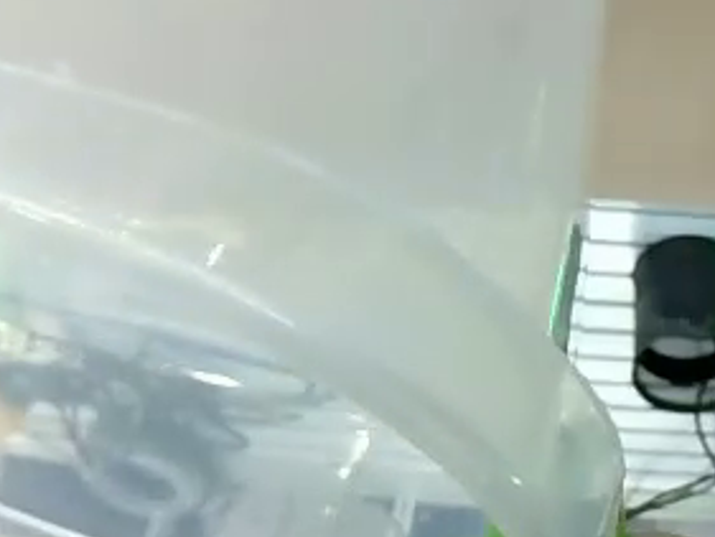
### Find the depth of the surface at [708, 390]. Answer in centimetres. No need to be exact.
Roughly 59 centimetres.

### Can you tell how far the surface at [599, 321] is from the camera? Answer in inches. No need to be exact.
Depth: 27 inches.

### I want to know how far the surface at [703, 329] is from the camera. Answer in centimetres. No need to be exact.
About 58 centimetres.

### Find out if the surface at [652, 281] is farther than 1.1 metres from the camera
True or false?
False

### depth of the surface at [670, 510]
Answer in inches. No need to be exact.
Around 32 inches.

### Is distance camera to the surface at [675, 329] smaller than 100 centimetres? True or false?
True

